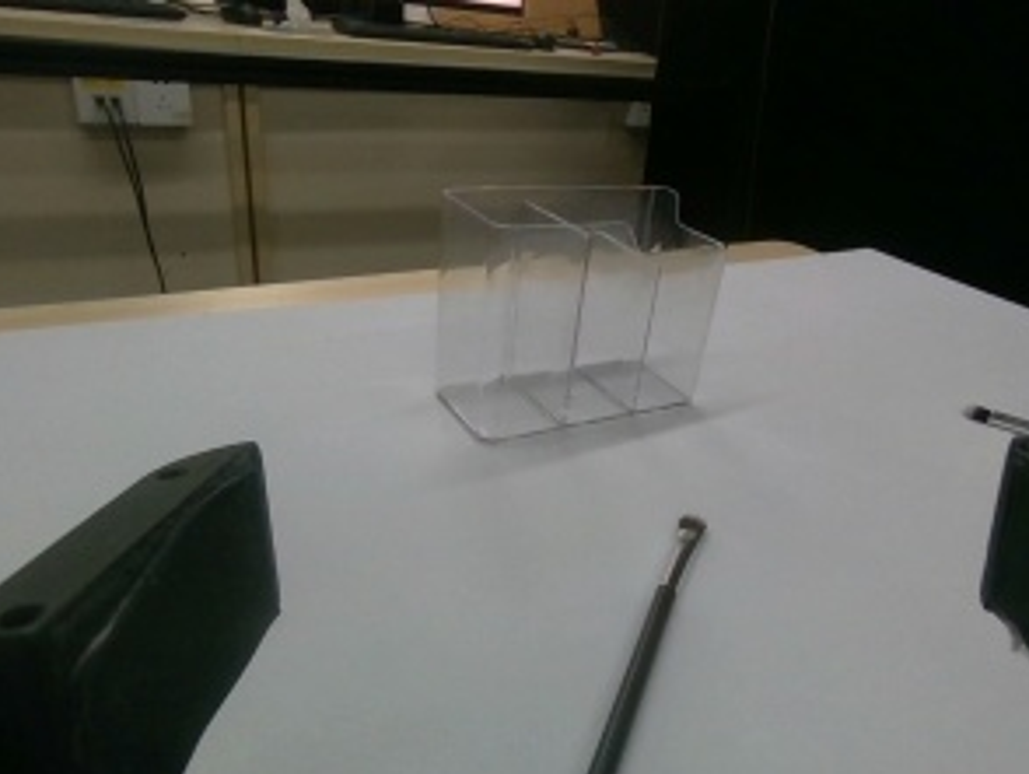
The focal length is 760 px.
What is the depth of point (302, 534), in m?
0.28
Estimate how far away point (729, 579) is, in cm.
28.2
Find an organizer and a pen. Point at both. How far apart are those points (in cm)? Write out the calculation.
Organizer: at (582, 274), depth ≈ 32.3 cm
Pen: at (691, 527), depth ≈ 30.6 cm
Offset across the image ≈ 11.3 cm
Depth offset = 32.3 - 30.6 = 1.7 cm
Straight-line distance = √(offset across the image² + depth offset²) = √(11.3² + 1.7²) = 11.4 cm
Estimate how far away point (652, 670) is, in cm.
23.9
